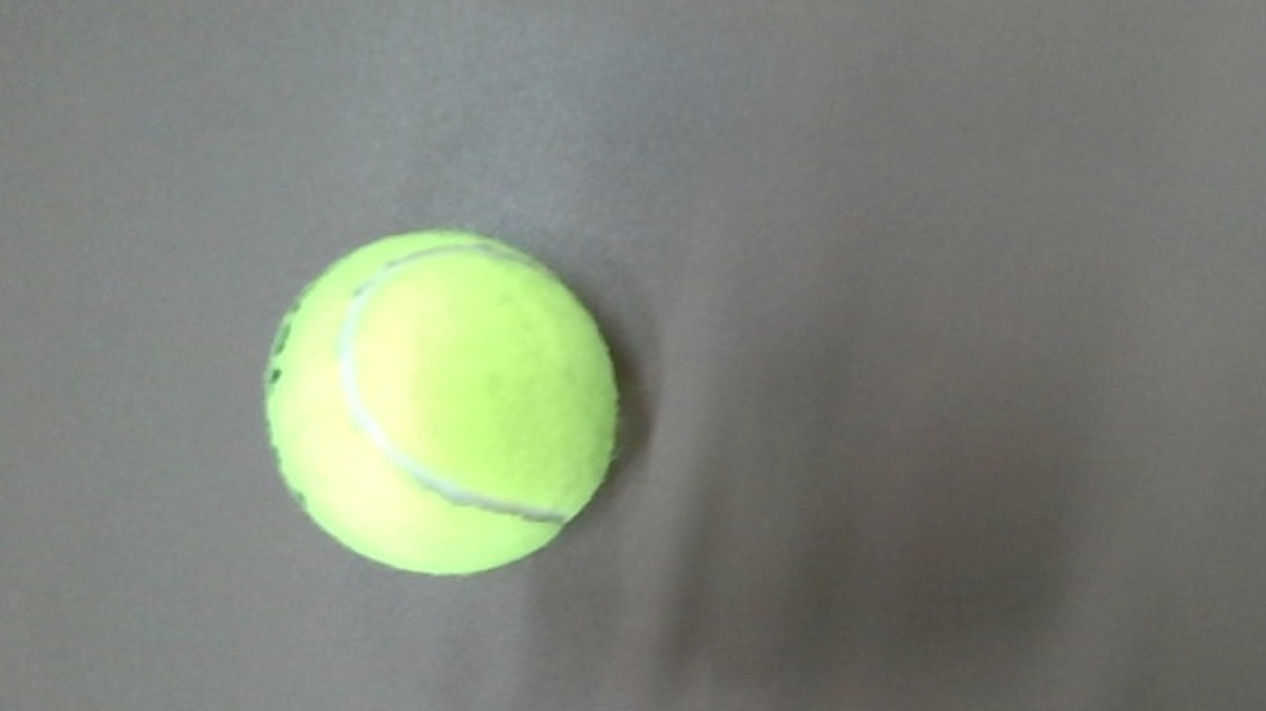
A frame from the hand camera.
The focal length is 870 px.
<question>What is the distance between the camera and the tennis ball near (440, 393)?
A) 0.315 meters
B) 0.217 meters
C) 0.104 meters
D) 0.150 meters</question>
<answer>D</answer>
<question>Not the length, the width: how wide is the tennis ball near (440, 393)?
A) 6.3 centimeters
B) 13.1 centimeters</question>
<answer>A</answer>
